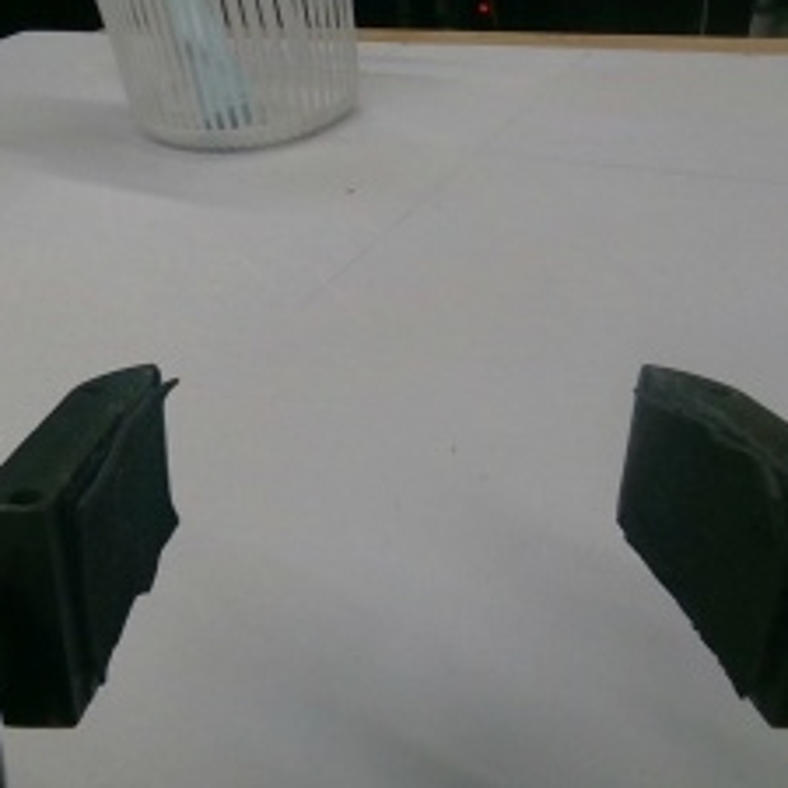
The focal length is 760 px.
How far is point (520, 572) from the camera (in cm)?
16.1
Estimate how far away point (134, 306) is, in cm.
26.9
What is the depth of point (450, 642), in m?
0.150
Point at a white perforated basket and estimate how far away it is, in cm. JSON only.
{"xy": [236, 47], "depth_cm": 33.2}
